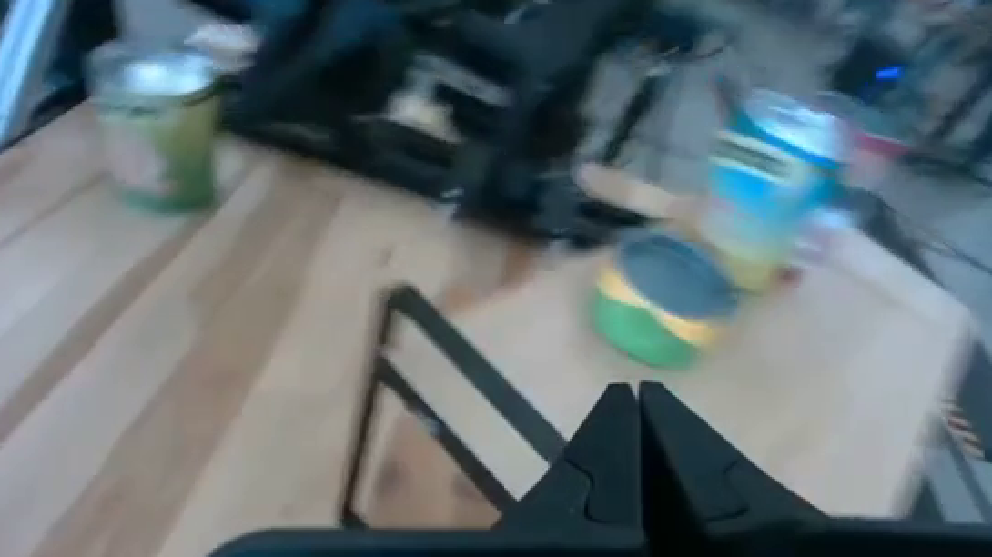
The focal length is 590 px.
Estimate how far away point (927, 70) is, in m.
3.849
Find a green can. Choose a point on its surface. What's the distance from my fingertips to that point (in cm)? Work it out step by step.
Where the fingertips would meet: at (625, 414), depth ≈ 10.9 cm
Green can: at (155, 88), depth ≈ 37.3 cm
Ahead = object depth - fingertip depth = 37.3 - 10.9 = 26.4 cm
Right of the fingertips ≈ -27.3 cm
Down from the fingertips ≈ -16.2 cm
Distance = √(ahead² + right² + down²) = √(26.4² + (-27.3)² + (-16.2)²) = 41.3 cm
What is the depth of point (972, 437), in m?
2.034
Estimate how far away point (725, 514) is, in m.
0.061
